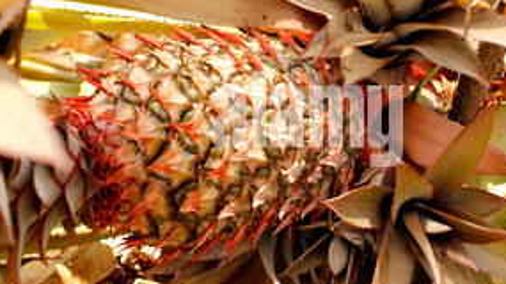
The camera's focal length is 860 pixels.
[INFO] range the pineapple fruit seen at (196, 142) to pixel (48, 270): 20.7 cm
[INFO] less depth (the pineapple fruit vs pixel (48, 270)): the pineapple fruit
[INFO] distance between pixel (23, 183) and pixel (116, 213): 5.1 cm
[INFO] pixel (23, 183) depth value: 39.8 cm
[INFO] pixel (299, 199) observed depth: 44.5 cm
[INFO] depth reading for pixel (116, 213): 43.0 cm
